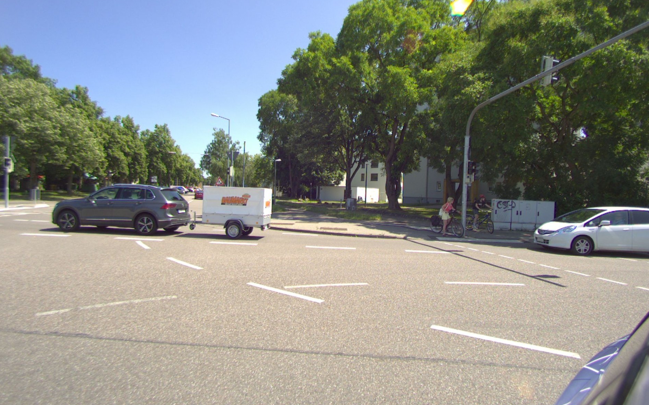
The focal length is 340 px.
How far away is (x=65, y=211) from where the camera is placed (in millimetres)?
11293

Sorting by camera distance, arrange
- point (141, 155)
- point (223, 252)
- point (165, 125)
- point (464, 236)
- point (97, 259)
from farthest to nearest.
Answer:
point (165, 125) > point (141, 155) > point (464, 236) > point (223, 252) > point (97, 259)

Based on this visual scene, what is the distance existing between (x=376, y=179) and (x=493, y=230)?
203 ft

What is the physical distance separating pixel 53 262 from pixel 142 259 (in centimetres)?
151

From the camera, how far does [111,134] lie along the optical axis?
53164 mm

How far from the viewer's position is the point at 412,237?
1368 cm

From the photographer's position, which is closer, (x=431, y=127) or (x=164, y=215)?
(x=164, y=215)

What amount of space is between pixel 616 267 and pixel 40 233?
51.5 ft

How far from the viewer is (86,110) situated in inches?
1759

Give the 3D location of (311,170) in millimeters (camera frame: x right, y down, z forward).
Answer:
(-2283, -5386, 58635)

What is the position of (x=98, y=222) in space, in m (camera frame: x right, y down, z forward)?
(-7.46, 0.62, 11.21)

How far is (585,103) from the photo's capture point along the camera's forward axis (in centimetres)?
1359

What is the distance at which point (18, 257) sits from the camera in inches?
266

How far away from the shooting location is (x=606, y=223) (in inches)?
411

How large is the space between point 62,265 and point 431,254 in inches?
325

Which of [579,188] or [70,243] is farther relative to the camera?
[579,188]

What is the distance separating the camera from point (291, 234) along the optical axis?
1330 centimetres

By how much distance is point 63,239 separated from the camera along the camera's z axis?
934 centimetres

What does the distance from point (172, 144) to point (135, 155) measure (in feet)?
51.8

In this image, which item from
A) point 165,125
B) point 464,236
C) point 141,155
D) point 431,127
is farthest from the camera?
point 165,125

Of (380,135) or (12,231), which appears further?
(380,135)

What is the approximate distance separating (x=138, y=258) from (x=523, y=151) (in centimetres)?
1790

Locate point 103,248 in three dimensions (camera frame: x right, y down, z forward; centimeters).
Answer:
(-538, 107, 824)
